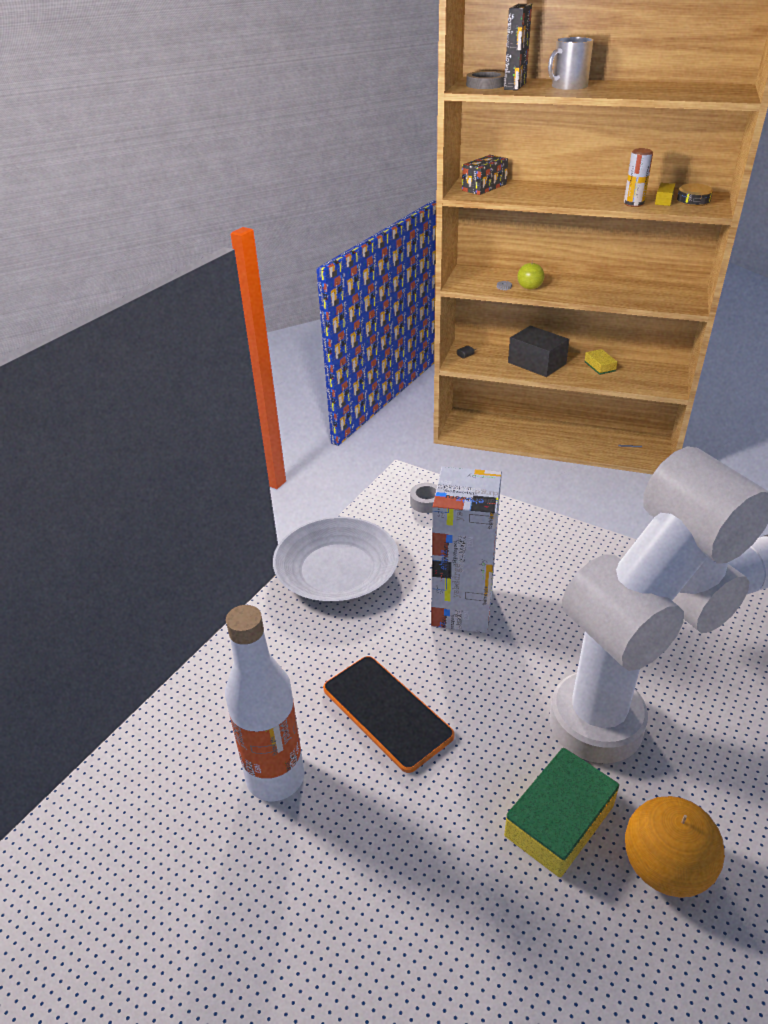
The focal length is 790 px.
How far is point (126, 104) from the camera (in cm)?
264.8
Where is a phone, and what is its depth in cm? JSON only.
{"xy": [389, 713], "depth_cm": 85.2}
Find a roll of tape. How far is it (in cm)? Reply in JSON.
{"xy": [422, 492], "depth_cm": 115.8}
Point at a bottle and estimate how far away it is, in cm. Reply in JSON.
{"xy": [262, 710], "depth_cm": 69.7}
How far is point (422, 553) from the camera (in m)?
1.065
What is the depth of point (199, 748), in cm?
83.4
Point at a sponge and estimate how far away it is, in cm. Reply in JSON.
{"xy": [561, 811], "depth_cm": 72.5}
